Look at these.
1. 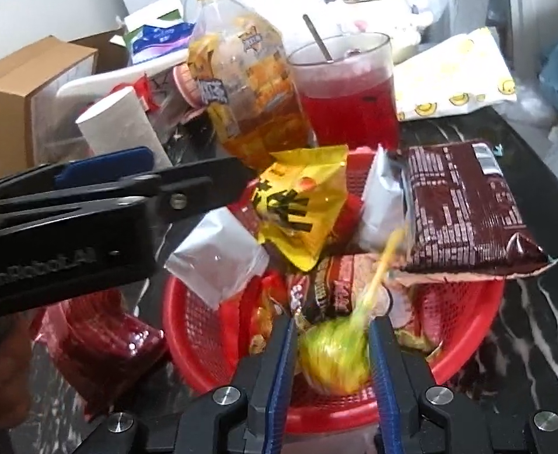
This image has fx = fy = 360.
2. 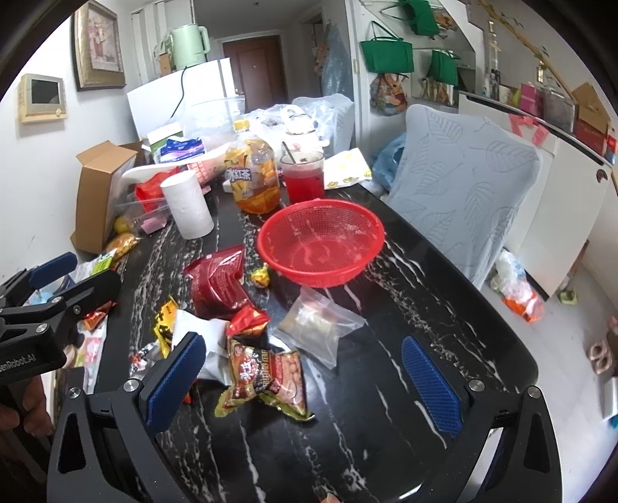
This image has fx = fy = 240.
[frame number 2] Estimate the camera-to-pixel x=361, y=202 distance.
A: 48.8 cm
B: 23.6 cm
A
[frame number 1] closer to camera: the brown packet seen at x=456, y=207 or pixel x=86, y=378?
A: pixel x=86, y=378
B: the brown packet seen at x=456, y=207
B
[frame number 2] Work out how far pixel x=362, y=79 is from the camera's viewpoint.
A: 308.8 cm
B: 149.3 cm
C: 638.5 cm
B
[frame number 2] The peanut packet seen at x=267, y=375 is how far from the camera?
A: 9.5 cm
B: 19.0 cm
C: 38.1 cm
B
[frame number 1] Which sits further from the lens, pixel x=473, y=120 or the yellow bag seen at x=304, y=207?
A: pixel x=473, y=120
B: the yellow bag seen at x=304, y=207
A
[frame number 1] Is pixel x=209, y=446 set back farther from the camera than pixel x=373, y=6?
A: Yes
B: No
B
